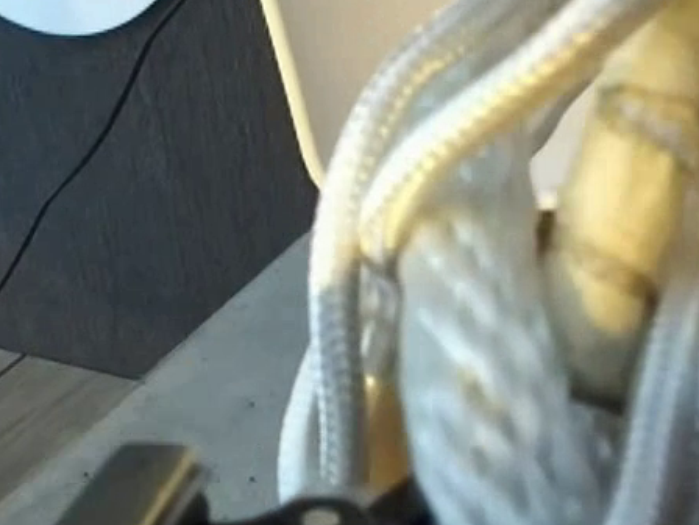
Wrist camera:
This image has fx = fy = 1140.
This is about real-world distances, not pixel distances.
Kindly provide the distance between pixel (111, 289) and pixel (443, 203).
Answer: approx. 171.9 centimeters
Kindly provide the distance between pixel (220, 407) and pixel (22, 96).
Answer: approx. 111.7 centimeters
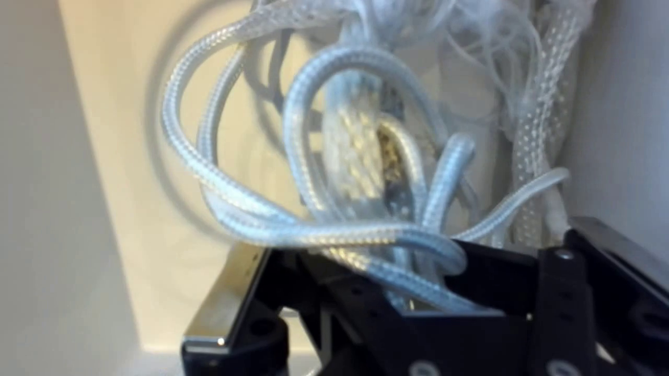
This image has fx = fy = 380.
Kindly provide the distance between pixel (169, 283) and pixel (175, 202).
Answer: approx. 6.0 centimeters
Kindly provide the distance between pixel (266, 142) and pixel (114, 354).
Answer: approx. 17.8 centimeters
